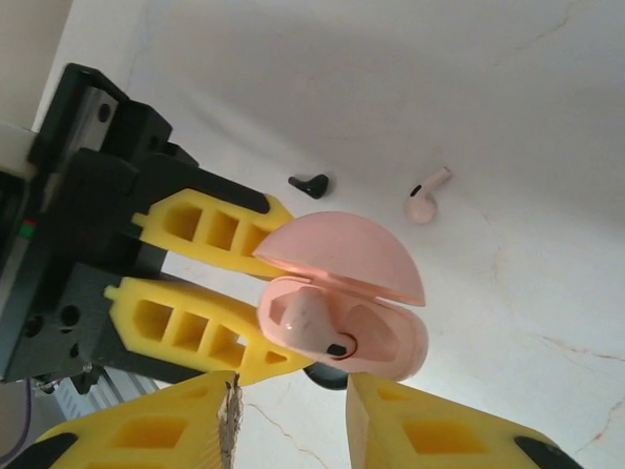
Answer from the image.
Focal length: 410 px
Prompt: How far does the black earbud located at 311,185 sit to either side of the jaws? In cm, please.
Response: right by 1.3 centimetres

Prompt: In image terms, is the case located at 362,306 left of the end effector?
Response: no

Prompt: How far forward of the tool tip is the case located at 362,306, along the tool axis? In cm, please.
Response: 2.0 centimetres

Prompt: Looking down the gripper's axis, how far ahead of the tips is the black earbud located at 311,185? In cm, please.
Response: 18.2 centimetres

